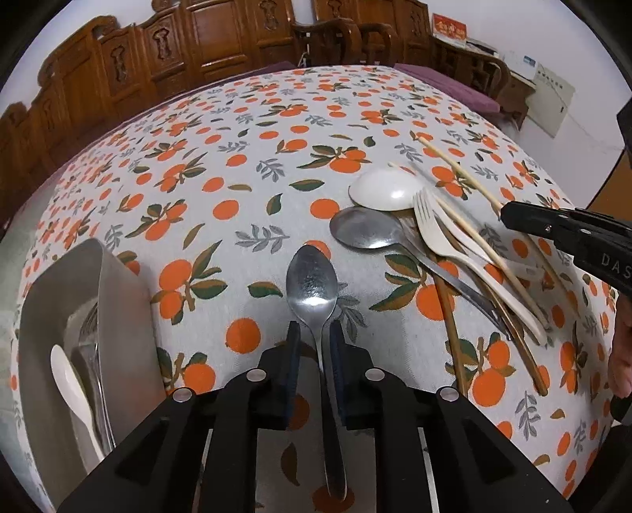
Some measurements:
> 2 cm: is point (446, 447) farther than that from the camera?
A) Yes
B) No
A) Yes
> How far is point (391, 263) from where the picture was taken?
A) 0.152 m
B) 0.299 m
A) 0.152 m
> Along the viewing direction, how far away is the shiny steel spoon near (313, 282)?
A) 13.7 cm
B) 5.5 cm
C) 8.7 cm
A) 13.7 cm
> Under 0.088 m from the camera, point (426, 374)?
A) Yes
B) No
B) No
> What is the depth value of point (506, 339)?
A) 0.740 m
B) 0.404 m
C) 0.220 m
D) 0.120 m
D) 0.120 m
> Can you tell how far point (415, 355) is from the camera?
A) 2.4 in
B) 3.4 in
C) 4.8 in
C) 4.8 in
